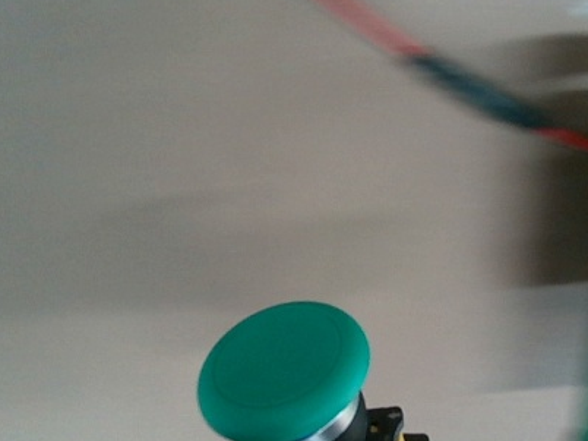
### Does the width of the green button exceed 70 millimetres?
no

